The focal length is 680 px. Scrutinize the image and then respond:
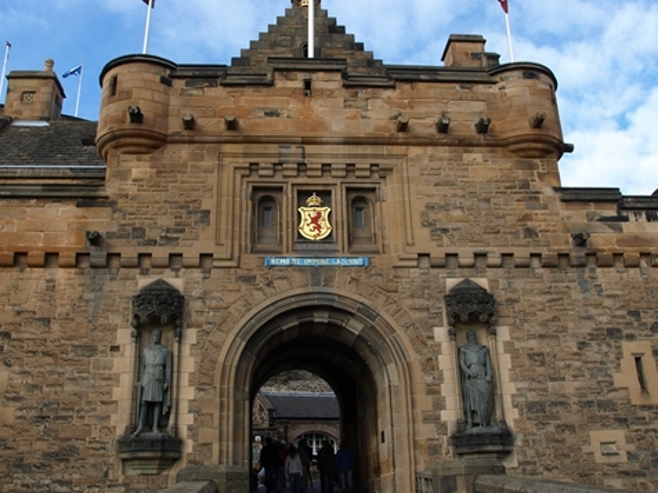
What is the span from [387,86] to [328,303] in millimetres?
4639

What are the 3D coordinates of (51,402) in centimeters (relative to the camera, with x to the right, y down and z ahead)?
(-458, 258, 1125)

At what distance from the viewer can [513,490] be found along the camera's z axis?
7155 millimetres

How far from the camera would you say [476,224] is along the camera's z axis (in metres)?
12.9

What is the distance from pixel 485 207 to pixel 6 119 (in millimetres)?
14673

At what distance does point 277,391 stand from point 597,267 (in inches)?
1067

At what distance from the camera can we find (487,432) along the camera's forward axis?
11.4 metres

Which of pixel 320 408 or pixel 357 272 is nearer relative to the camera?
pixel 357 272

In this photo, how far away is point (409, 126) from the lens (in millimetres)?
13449

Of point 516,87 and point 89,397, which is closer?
point 89,397

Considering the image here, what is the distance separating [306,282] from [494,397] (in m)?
3.82

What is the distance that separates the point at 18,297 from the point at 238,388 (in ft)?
13.6

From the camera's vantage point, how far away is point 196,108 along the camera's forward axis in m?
13.3

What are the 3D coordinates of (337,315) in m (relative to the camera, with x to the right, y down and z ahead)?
(0.16, 1.24, 12.32)

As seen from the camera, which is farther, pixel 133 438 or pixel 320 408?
pixel 320 408

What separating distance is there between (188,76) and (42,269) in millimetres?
4683

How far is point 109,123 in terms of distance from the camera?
13.0 meters

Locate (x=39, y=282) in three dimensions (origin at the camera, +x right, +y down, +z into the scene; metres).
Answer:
(-5.09, 0.63, 11.96)

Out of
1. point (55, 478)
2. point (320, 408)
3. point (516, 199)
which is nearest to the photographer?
point (55, 478)

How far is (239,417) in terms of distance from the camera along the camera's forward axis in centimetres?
1171

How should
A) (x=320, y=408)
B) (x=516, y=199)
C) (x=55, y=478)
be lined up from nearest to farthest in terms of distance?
(x=55, y=478), (x=516, y=199), (x=320, y=408)

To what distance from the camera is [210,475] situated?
332 inches

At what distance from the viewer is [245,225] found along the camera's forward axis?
1263cm
